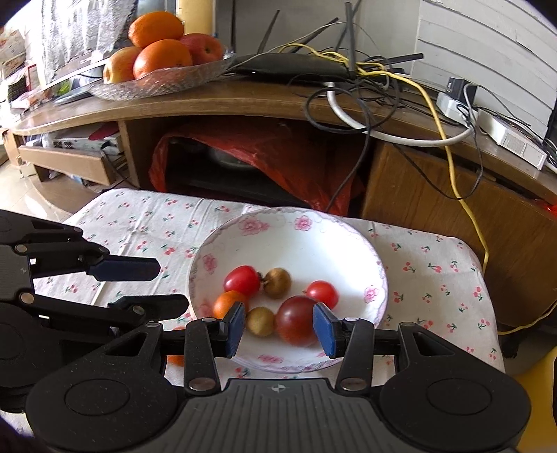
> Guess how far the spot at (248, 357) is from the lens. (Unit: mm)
182 mm
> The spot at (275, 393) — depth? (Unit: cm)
5 cm
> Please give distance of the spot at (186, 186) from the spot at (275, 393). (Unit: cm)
46 cm
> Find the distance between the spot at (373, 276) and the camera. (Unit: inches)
9 in
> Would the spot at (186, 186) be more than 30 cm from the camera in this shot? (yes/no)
yes
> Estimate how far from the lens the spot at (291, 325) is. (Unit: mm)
192 mm
